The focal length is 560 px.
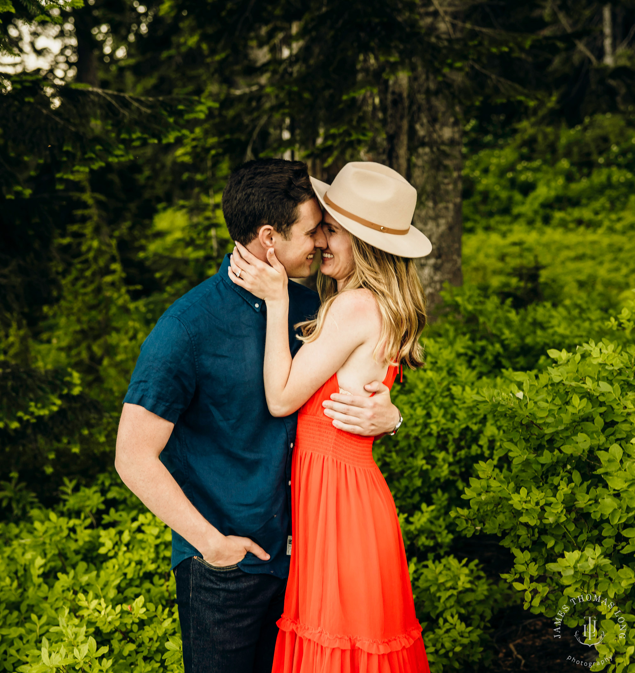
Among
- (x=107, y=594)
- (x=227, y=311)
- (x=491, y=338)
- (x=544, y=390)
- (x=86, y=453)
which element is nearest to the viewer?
(x=227, y=311)

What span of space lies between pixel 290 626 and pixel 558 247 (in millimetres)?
11960

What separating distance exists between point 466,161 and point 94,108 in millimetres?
15801

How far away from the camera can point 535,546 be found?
7.61ft

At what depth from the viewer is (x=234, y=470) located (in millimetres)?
1972

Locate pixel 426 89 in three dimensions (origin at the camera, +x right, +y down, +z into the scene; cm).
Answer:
(98, -222, 500)

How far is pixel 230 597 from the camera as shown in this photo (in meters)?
1.91

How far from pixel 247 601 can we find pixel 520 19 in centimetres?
847

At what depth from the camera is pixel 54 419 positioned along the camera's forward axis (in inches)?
169

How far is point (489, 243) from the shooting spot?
12.8 m

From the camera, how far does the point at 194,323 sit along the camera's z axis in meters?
1.86

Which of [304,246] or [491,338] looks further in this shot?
[491,338]

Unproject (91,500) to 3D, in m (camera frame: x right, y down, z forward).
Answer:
(-1.62, 1.18, 4.00)

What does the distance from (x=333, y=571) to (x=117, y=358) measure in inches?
211

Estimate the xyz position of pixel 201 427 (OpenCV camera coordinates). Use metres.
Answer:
(-0.41, 0.32, 1.95)

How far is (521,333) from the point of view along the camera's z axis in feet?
15.2

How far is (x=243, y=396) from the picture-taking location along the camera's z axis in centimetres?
195

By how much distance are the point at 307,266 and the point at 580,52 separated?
16312 millimetres

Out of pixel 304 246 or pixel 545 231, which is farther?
pixel 545 231

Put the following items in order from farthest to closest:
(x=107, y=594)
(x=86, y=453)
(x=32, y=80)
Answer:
(x=86, y=453) > (x=32, y=80) > (x=107, y=594)

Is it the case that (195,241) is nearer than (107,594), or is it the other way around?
(107,594)

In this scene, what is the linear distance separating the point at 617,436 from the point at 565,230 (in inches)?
527

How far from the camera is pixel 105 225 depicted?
7.43 metres
